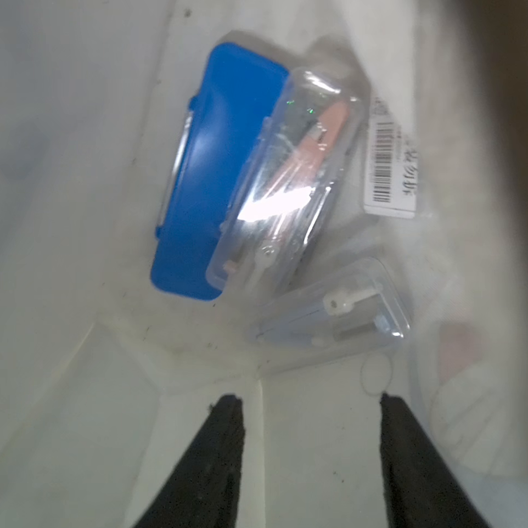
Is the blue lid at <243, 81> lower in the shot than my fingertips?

No.

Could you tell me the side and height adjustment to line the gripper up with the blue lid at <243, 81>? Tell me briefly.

You'd go 0.038 m left and 0.057 m up.

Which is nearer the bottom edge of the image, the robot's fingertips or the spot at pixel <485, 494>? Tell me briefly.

The spot at pixel <485, 494> is nearer the bottom of the image than the robot's fingertips.

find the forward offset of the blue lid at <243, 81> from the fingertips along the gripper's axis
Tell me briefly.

0.145 m ahead.

